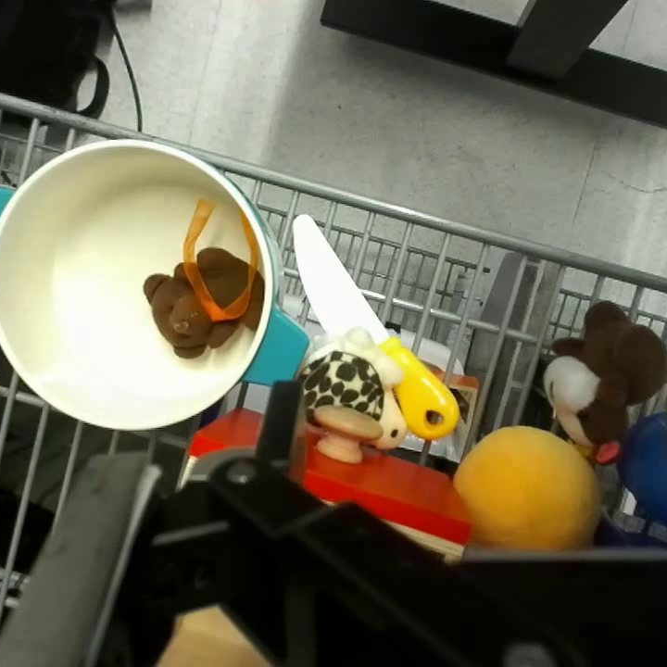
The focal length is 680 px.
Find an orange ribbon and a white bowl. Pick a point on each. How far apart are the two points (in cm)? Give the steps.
Orange ribbon: at (220, 313), depth ≈ 32.4 cm
White bowl: at (94, 223), depth ≈ 34.8 cm
Offset across the image ≈ 8.4 cm
Depth offset = 34.8 − 32.4 = 2.4 cm
Distance = √(offset across the image² + depth offset²) = √(8.4² + 2.4²) = 8.7 cm
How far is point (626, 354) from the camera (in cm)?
30.2
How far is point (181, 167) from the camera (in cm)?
30.0
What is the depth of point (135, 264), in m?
0.353
